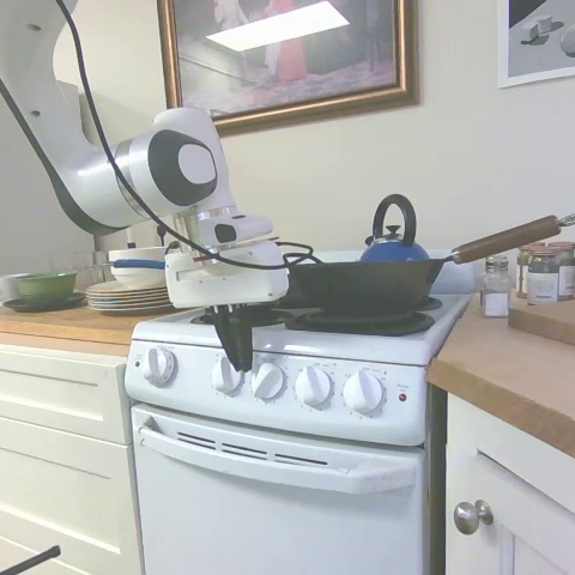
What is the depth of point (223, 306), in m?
0.650
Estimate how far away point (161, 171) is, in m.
0.497
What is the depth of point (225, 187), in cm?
61.4
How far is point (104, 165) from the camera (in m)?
0.521
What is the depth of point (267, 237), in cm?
60.4
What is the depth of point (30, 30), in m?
0.429
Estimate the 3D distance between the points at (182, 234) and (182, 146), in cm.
13.0
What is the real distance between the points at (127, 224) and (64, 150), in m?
0.104
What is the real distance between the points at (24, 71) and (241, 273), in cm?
31.1
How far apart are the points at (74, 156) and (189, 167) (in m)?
0.138
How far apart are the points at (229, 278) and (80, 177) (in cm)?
21.0
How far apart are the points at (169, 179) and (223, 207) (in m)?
0.112
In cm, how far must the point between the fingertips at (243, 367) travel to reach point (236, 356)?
2.3
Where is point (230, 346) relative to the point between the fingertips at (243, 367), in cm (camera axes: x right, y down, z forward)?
-1.7, -3.0, -1.1
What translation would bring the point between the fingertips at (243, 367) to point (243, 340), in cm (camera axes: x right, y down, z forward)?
0.1, -3.9, -1.9
